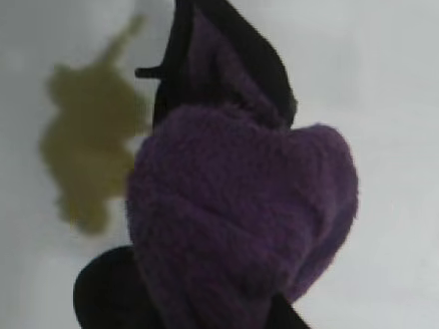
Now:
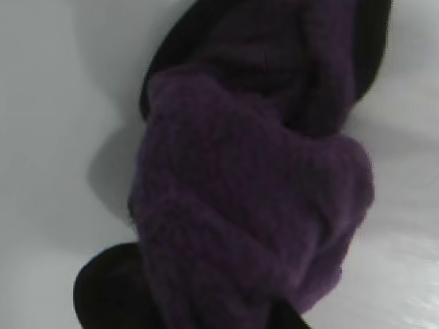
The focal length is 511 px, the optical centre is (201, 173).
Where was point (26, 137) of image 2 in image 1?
out of view
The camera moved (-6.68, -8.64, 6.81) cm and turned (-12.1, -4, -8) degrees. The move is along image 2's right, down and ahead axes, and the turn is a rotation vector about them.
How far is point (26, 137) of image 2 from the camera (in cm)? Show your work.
Match in image 1: out of view, so can't triangulate
Estimated depth ≈ 14.7 cm
